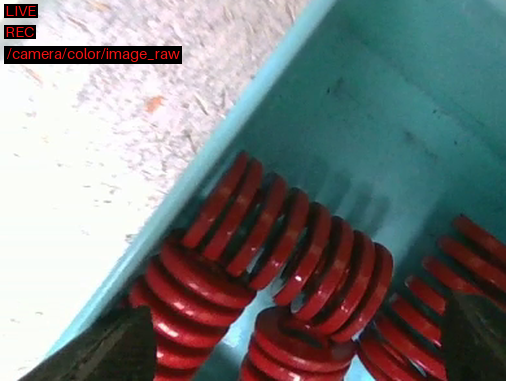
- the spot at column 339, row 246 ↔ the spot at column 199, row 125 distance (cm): 5
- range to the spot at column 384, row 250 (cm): 14
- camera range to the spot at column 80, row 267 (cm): 16
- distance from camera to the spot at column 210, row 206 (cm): 12
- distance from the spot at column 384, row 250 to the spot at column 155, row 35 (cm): 9
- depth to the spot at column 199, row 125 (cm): 15
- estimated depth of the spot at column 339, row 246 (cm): 13
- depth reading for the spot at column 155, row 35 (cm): 14
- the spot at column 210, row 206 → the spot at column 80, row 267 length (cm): 6
